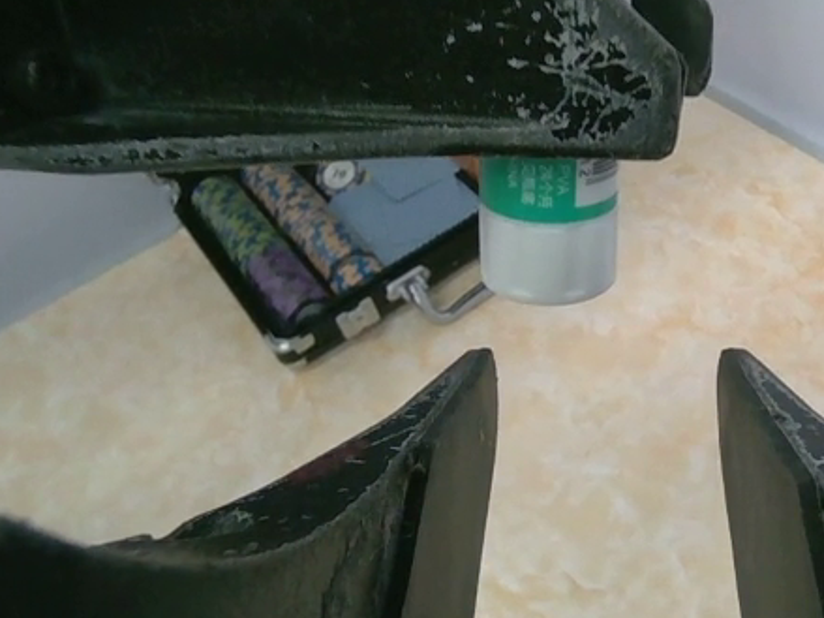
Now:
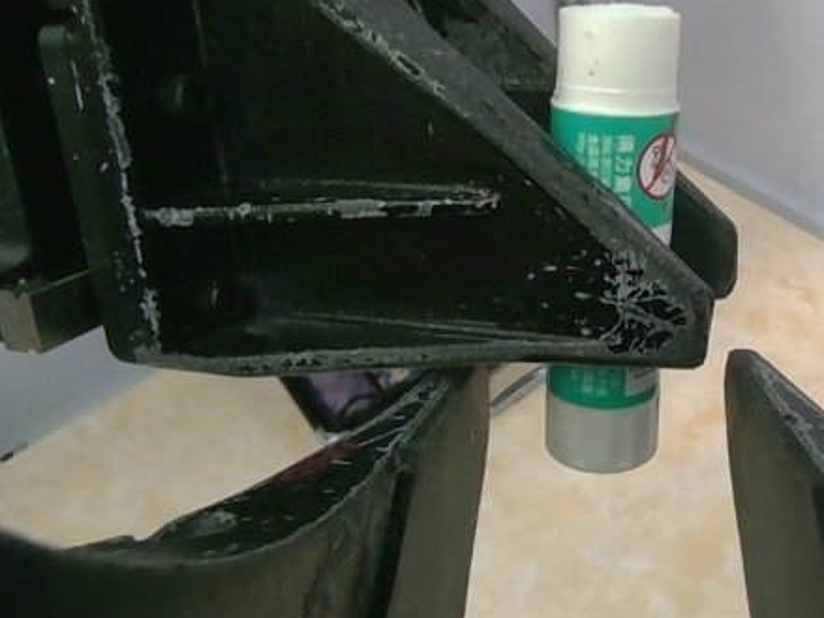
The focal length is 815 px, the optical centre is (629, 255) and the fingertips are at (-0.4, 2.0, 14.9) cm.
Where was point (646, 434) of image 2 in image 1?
[603, 262]
